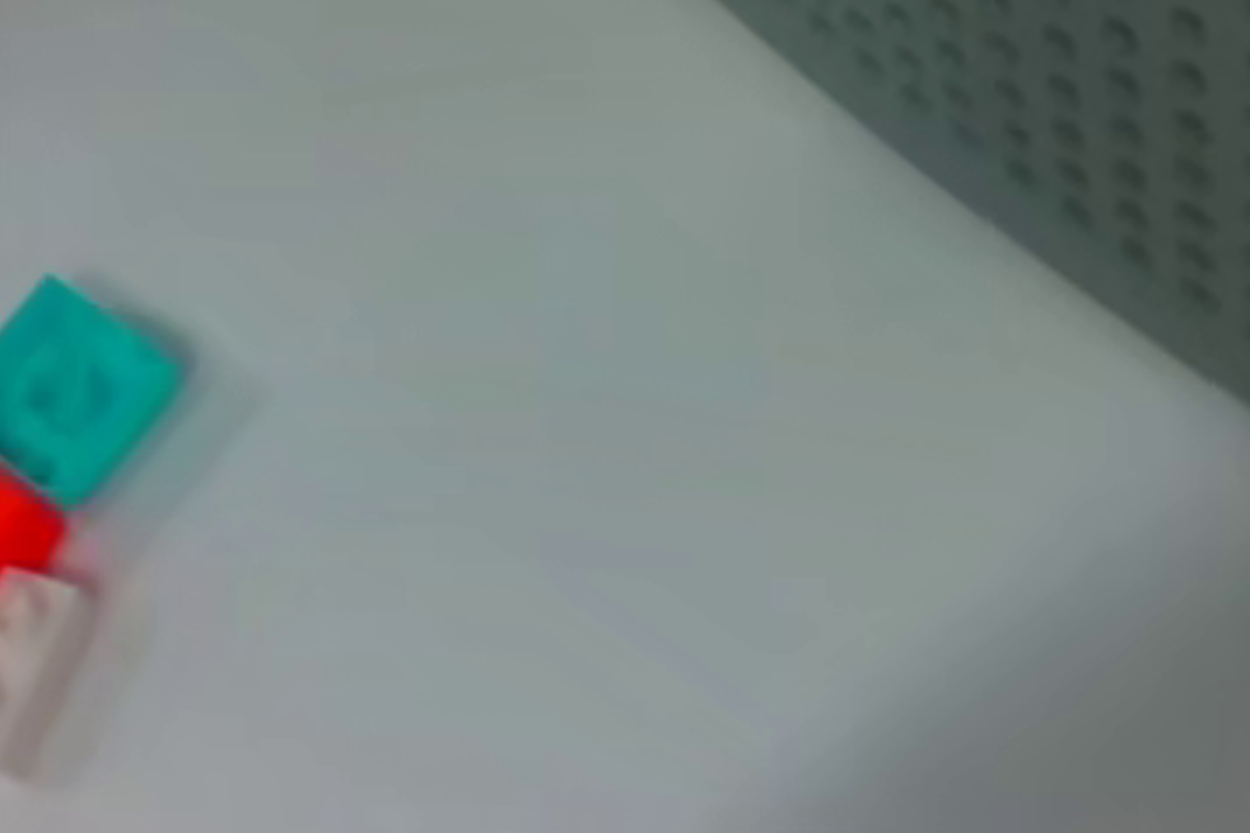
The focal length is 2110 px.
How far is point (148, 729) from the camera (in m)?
0.35
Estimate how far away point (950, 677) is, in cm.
31.2
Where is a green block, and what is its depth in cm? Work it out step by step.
Position in the image: (68, 390)
Edge pixels: (9, 464), (118, 318)
Apparent span = sqrt((118 - 9)**2 + (464 - 318)**2) = 182 px
Real span ~ 3.1 cm
Distance = focal length * real span / apparent span = 2110 * 3.1 / 182 = 35.9 cm
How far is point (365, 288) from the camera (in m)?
0.38
